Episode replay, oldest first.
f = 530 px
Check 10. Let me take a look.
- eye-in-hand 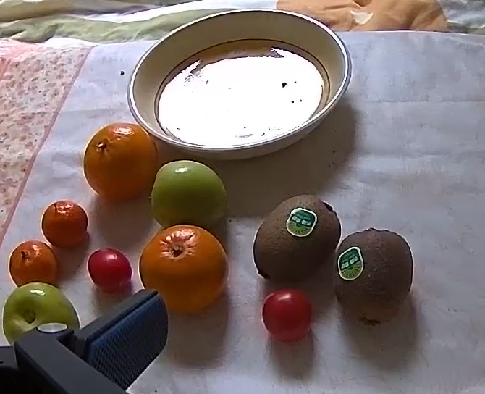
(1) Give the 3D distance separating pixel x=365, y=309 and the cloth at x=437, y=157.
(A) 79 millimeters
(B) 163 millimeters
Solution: (B) 163 millimeters
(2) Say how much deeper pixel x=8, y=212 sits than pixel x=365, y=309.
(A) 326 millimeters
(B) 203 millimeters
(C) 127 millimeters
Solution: (C) 127 millimeters
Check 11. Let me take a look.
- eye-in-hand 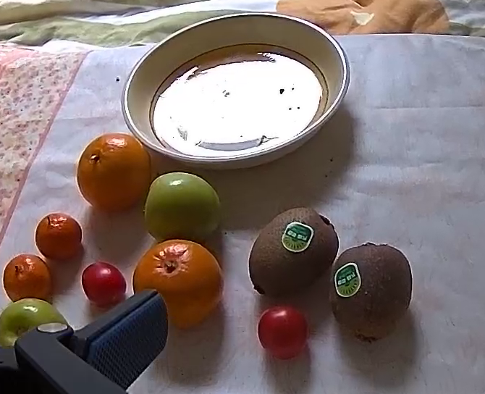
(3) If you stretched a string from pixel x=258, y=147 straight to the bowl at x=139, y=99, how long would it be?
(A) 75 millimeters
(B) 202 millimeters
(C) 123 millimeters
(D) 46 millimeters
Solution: (C) 123 millimeters
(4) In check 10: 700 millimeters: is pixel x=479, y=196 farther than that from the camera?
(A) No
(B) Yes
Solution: (A) No
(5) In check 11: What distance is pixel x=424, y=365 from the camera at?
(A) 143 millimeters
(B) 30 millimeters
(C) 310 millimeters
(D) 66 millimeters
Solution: (C) 310 millimeters
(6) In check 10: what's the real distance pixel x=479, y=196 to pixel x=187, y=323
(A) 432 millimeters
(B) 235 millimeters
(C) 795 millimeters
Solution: (B) 235 millimeters
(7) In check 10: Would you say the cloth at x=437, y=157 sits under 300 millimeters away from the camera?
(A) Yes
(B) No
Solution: (B) No
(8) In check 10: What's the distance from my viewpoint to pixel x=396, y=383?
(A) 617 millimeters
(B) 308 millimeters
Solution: (B) 308 millimeters
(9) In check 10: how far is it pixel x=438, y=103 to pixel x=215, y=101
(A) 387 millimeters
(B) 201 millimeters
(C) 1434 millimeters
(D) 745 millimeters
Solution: (B) 201 millimeters
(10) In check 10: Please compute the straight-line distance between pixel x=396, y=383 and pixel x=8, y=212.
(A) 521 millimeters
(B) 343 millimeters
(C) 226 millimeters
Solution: (B) 343 millimeters
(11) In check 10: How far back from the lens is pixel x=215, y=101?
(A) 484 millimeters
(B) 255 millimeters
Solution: (A) 484 millimeters
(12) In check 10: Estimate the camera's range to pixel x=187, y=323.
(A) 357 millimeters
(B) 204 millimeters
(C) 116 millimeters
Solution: (A) 357 millimeters
